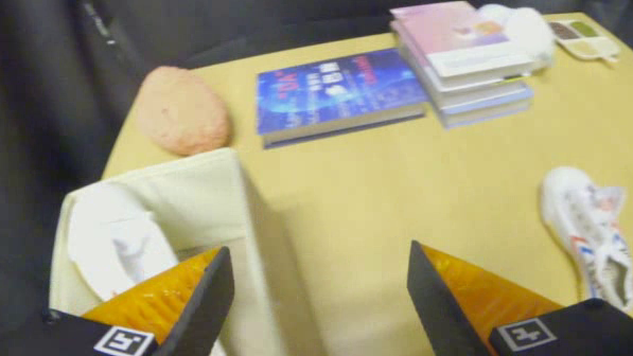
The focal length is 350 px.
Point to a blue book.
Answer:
(337, 94)

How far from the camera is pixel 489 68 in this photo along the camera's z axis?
0.436 m

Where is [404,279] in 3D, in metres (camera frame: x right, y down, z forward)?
(0.097, 0.134, 0.370)

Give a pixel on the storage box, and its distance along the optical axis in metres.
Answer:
[261,259], 0.235 metres

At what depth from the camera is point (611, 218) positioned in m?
0.281

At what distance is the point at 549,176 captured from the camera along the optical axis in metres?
0.382

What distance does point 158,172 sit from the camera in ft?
0.968

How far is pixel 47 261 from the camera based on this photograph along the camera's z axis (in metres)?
0.570

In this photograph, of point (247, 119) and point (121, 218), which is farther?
point (247, 119)

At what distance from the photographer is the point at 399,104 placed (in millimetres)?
497

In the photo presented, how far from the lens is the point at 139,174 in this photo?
0.297 metres

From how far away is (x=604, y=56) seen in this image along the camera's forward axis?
515 millimetres

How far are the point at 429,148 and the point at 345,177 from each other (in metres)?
0.135

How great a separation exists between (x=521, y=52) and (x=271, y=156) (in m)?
0.438

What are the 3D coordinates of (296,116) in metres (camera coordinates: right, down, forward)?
(-0.030, -0.105, 0.511)

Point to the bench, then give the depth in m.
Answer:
(462, 195), 0.429 m

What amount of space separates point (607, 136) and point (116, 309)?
25.94 inches

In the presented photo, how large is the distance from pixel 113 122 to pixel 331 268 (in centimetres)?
71.9

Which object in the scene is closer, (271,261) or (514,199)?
(271,261)

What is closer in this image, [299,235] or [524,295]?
[524,295]
